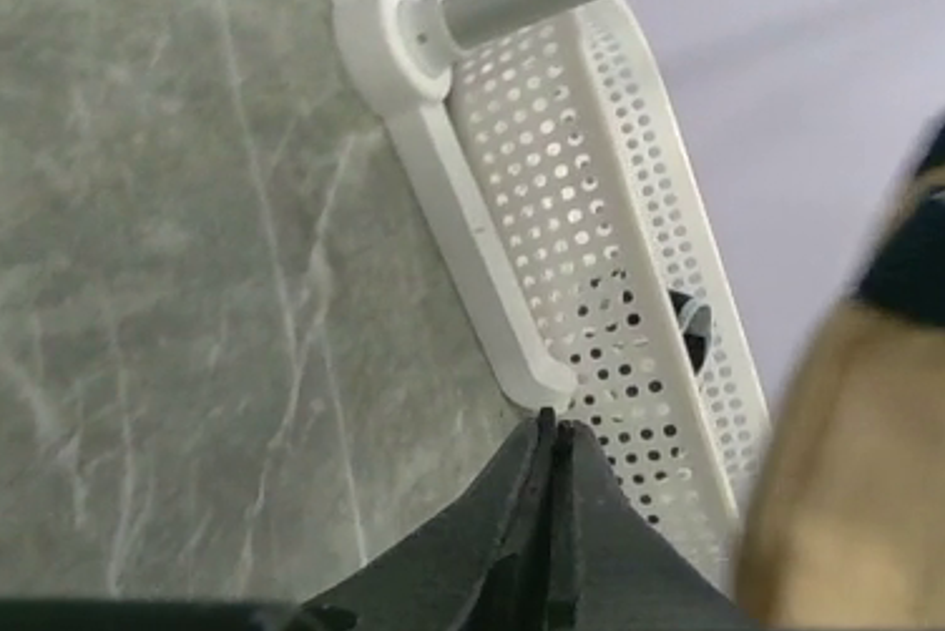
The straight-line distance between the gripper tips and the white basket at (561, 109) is 0.356 metres.
